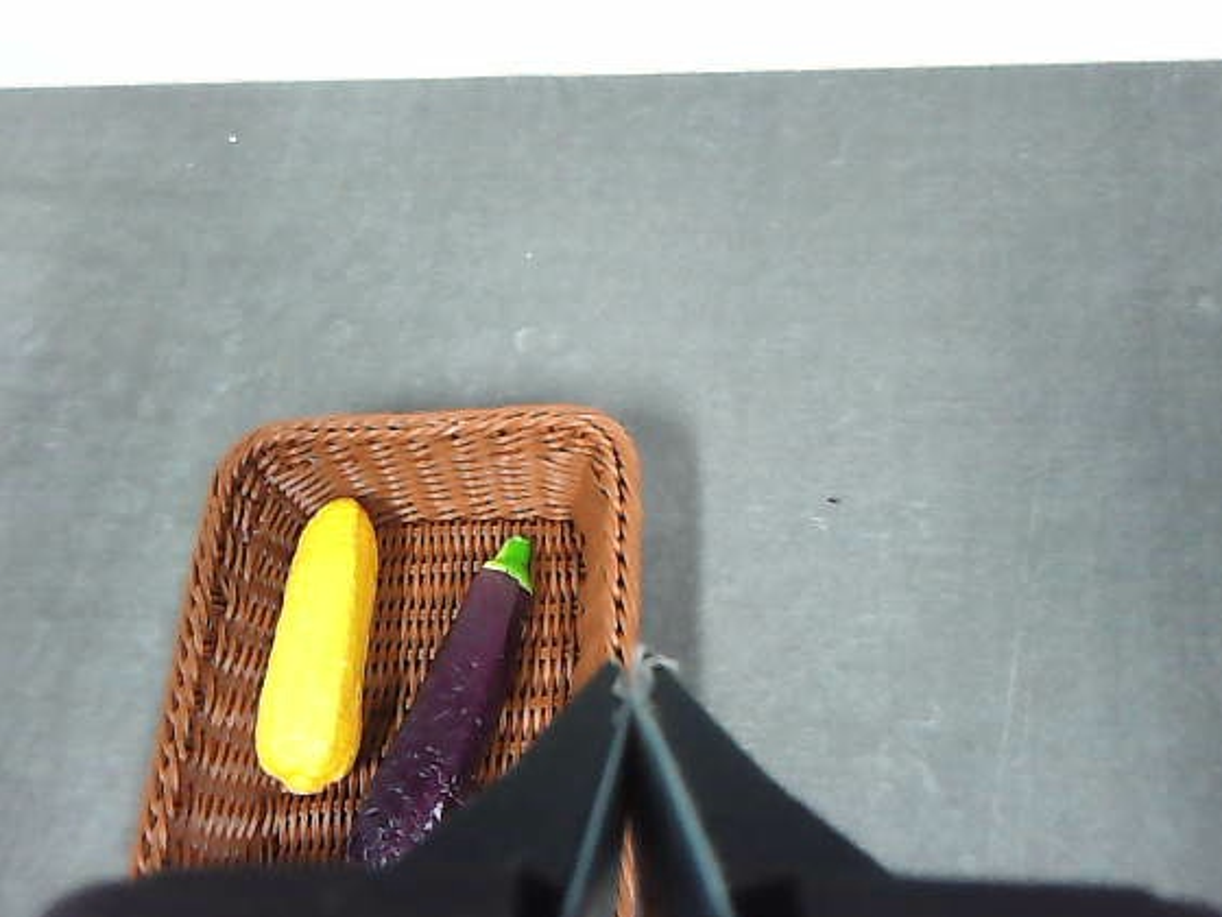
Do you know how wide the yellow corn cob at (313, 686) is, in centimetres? 3.7 centimetres
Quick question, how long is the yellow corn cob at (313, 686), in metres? 0.126 metres
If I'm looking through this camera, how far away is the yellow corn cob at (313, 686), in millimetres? 406 millimetres
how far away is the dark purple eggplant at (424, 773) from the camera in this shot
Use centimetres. 39.0 centimetres
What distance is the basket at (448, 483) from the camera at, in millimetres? 460 millimetres
